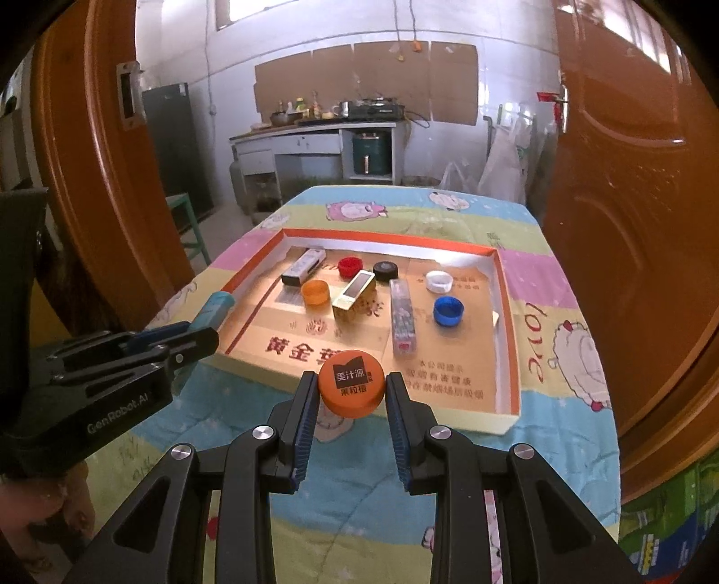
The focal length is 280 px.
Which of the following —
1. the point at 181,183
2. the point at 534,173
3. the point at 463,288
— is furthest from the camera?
the point at 181,183

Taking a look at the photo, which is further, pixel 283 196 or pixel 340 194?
pixel 283 196

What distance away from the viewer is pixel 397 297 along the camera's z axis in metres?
0.27

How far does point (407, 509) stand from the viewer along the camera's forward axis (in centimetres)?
14.4

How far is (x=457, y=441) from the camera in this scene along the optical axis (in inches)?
2.83

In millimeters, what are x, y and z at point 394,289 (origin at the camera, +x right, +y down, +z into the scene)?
(40, -18, 273)

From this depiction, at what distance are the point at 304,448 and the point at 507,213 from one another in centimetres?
57.6

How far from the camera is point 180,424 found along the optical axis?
19.7cm

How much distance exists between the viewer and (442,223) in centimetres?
44.2

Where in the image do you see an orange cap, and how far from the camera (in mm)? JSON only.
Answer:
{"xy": [352, 383], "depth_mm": 116}

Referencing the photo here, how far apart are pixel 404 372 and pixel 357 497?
4.35 inches

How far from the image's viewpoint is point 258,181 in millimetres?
1906

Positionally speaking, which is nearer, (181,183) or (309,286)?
(309,286)

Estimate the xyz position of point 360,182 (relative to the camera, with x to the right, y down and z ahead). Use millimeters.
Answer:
(42, -831, 1706)

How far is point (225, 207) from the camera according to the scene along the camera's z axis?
258.2 cm

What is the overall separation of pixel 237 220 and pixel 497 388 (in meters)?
2.50

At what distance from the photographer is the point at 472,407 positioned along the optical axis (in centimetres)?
19.6

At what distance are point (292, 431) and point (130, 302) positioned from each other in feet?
1.12
